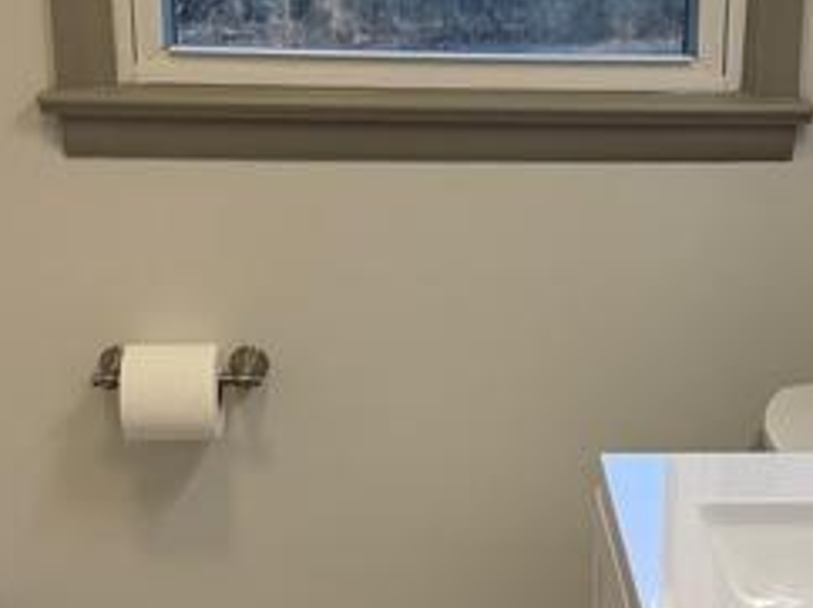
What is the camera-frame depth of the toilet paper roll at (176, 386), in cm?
243.6
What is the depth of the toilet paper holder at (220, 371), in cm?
250.4
